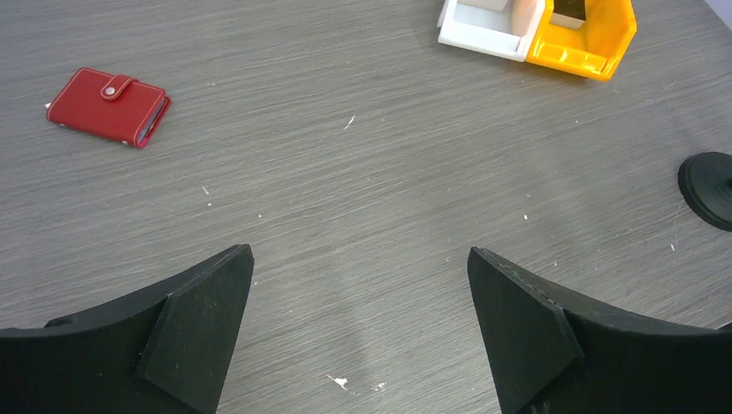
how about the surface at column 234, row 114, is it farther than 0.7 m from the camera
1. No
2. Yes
1. No
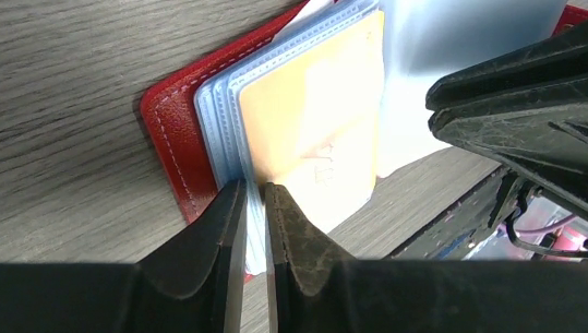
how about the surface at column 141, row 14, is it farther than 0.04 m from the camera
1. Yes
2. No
1. Yes
